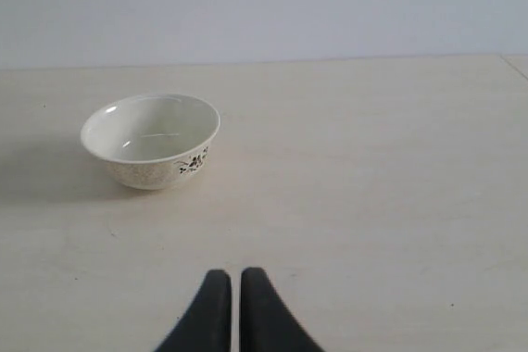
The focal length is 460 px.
The camera is separated from the white bowl by 0.47 m.
The distance from the camera to the table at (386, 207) is 0.40 m.
The white bowl is roughly 0.11 m across.
